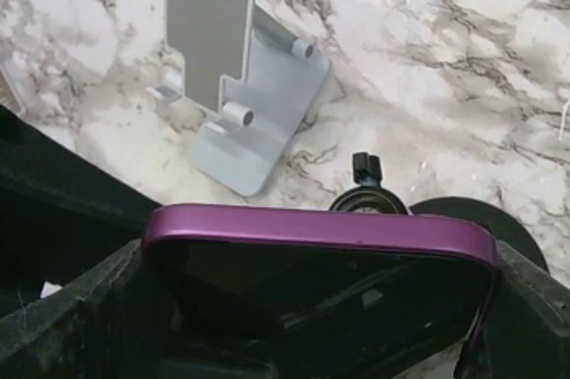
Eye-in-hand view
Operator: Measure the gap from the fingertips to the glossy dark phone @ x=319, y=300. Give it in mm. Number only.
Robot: 17
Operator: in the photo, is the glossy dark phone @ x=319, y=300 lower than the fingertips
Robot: yes
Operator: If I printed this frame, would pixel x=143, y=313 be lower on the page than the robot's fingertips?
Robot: yes
